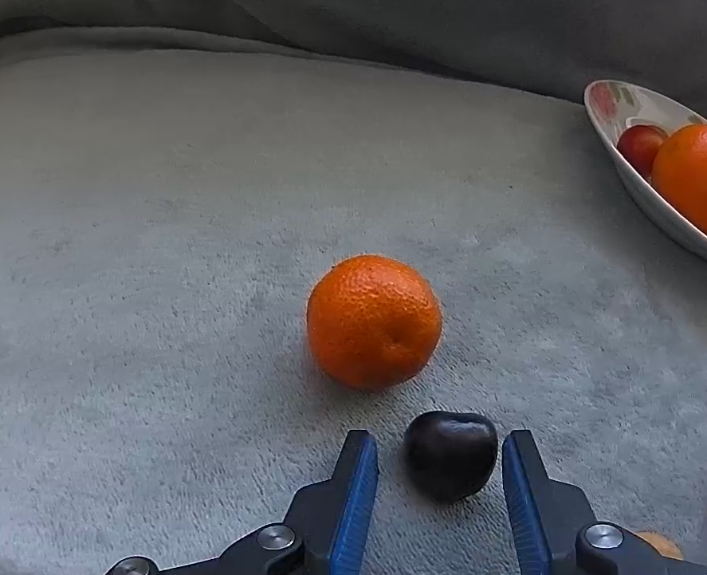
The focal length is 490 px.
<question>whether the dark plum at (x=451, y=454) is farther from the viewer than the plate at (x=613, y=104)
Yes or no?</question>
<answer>no</answer>
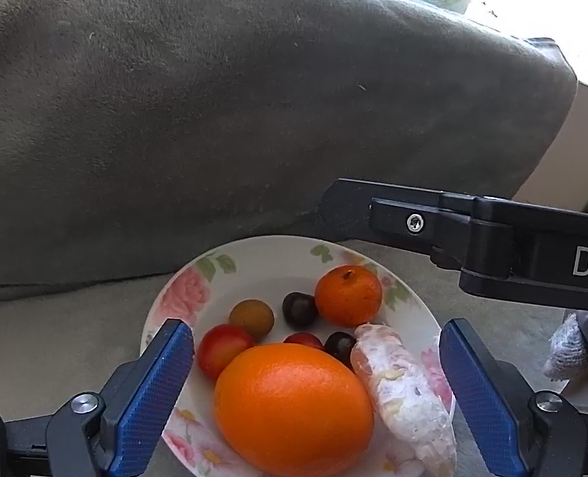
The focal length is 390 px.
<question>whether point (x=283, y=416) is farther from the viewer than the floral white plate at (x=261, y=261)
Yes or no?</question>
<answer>no</answer>
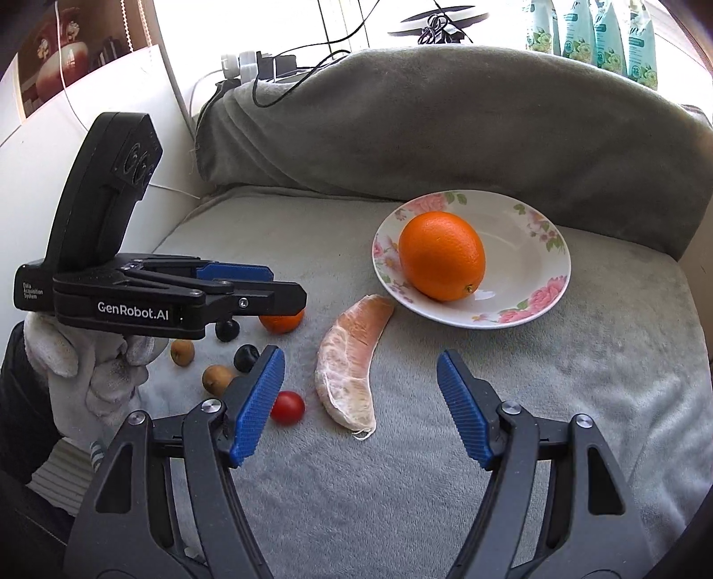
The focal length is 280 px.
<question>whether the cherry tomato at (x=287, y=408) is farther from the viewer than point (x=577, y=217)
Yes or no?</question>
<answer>no</answer>
